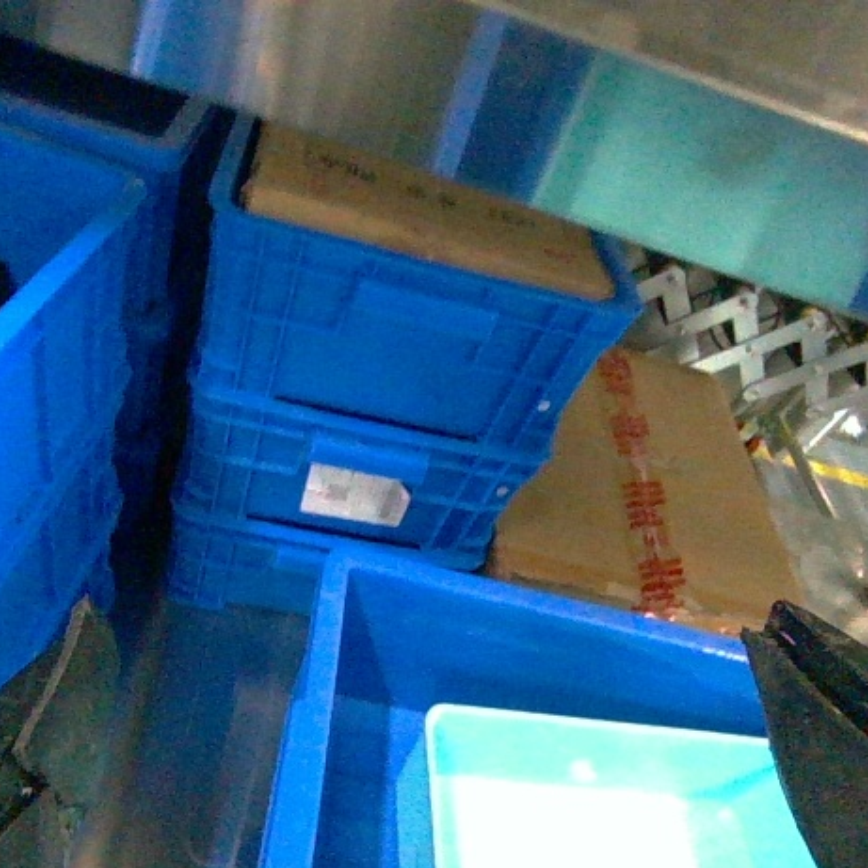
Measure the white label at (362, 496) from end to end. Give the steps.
Physical size ≈ 9.4 cm
Edge pixels: (305, 487), (407, 504)
Apparent size = √((407 − 305)² + (504 − 487)²) = 103 px
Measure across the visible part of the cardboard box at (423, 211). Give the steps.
Physical size ≈ 27.6 cm
Edge pixels: (252, 166), (598, 258)
Apparent size = √((598 − 252)² + (258 − 166)²) = 358 px
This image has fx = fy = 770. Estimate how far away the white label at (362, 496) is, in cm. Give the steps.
Depth = focal length × physical size ÷ apparent size = 770 × 9.4 ÷ 103 = 70.3 cm
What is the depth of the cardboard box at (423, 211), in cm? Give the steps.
Depth = focal length × physical size ÷ apparent size = 770 × 27.6 ÷ 358 = 59.4 cm
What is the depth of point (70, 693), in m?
0.08
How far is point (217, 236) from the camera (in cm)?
50.4
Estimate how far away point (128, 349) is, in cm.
61.1
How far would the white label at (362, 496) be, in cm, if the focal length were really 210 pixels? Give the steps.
Depth = focal length × physical size ÷ apparent size = 210 × 9.4 ÷ 103 = 19.2 cm
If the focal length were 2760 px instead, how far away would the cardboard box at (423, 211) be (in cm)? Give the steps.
Depth = focal length × physical size ÷ apparent size = 2760 × 27.6 ÷ 358 = 212.8 cm
